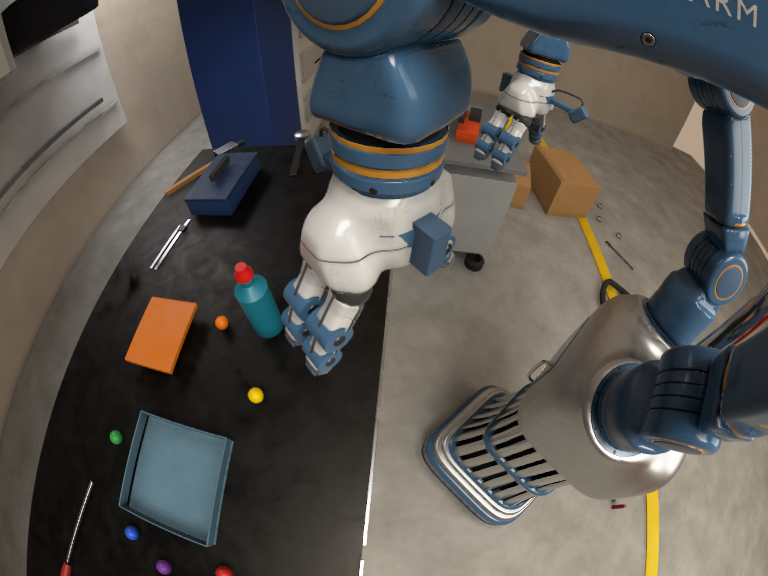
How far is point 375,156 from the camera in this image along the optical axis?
0.129m

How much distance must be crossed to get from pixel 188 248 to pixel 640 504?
90.46 inches

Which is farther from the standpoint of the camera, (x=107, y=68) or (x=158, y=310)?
(x=107, y=68)

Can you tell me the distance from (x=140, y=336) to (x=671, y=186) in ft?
17.004

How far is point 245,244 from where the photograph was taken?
0.834 m

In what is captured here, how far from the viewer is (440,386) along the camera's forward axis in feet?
4.810

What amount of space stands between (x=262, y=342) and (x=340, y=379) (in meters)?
0.194

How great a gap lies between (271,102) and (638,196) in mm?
3561

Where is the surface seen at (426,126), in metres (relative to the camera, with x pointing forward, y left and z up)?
(0.112, -0.016, 0.062)

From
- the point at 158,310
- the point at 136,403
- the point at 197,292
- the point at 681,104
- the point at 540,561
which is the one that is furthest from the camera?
the point at 681,104

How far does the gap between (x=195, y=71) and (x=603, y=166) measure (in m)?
3.921

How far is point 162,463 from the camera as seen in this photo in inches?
18.98

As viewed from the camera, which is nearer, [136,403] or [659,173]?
[136,403]

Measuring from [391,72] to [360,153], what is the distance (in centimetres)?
4.2

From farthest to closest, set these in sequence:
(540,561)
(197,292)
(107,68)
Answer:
1. (107,68)
2. (540,561)
3. (197,292)

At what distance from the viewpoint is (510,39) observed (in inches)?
122.27

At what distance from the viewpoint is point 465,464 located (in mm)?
1019

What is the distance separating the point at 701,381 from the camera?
0.212 metres

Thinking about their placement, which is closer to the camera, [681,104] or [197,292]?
[197,292]

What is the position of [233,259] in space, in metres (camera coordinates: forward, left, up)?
(0.801, 0.404, 0.076)

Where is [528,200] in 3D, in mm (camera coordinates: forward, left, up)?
(2345, -1156, 700)

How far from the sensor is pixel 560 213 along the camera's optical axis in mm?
2235

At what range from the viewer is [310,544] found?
43.4 cm
